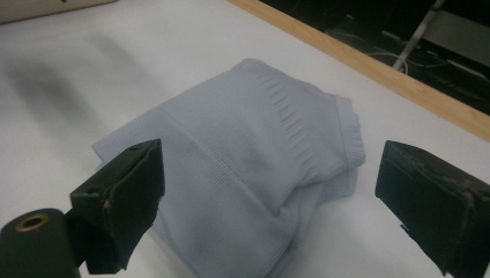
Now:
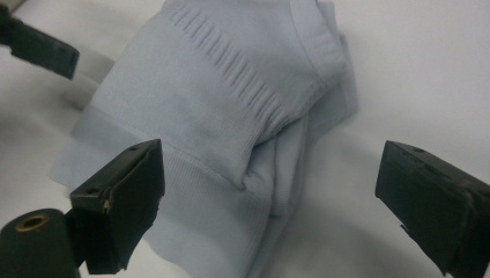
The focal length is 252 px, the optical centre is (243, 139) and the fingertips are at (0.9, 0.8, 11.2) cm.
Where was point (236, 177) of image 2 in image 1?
[276, 204]
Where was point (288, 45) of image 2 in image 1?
[332, 130]
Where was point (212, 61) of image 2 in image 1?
[280, 118]
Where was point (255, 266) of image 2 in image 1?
out of view
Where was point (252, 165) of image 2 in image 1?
[288, 200]
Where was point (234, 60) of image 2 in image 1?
[295, 124]
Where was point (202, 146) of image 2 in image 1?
[253, 173]
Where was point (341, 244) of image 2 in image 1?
out of view
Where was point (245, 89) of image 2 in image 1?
[297, 146]
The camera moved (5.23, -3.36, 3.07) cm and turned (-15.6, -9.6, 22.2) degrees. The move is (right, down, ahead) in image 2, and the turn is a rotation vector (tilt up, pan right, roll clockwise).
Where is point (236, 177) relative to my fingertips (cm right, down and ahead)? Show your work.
In image 1: (276, 204)
Lens distortion: small
Corrected for the turn = (276, 204) rotated by (15.6, 9.6, -22.2) degrees = (328, 111)
Shift in x = 328 - 236 = 92 px
Pixels from centre = 328 - 243 = 85 px
Depth = (focal length * move right - pixels from centre * move ahead) / shift = (252 * 5.23 - 85 * 3.07) / 92 = (1317.96 - 260.95) / 92 = 1057.01 / 92 = 11.5 cm
Right of the camera = (x - centre x) * depth / focal length = (236 - 243) * 11.5 / 252 = -0.3 cm
Down from the camera = (y - centre y) * depth / focal length = (177 - 139) * 11.5 / 252 = 1.7 cm
From the fingertips = (right, down, depth) - fingertips = (-0.3, 1.7, 11.5) - (0.9, 0.8, 11.2) = (-1.2, 0.9, 0.3) cm
Between the fingers? yes
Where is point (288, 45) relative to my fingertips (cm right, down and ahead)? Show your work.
In image 1: (332, 130)
Lens distortion: small
Corrected for the turn = (332, 130) rotated by (15.6, 9.6, -22.2) degrees = (364, 9)
Shift in x = 364 - 288 = 76 px
Pixels from centre = 364 - 243 = 121 px
Depth = (focal length * move right - pixels from centre * move ahead) / shift = (252 * 5.23 - 121 * 3.07) / 76 = (1317.96 - 371.47) / 76 = 946.49 / 76 = 12.5 cm
Right of the camera = (x - centre x) * depth / focal length = (288 - 243) * 12.5 / 252 = 2.2 cm
Down from the camera = (y - centre y) * depth / focal length = (45 - 139) * 12.5 / 252 = -4.7 cm
From the fingertips = (right, down, depth) - fingertips = (2.2, -4.7, 12.5) - (0.9, 0.8, 11.2) = (1.3, -5.5, 1.3) cm
Between the fingers? no
